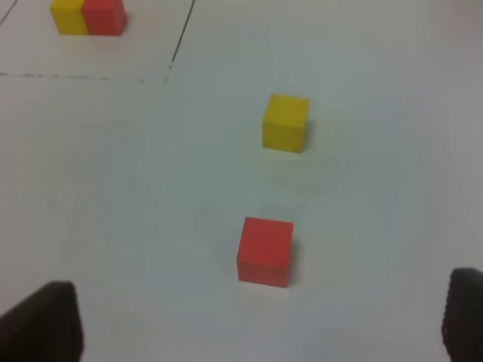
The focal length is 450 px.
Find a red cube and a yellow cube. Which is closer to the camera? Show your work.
Red cube: at (264, 251), depth: about 35.7 cm
Yellow cube: at (286, 123), depth: about 43.9 cm
Compare the depths: 35.7 < 43.9
Closer: red cube
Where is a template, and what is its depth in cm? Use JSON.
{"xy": [87, 16], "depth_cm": 57.2}
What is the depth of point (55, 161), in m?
0.468
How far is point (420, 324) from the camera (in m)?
0.352
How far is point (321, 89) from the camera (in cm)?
52.7
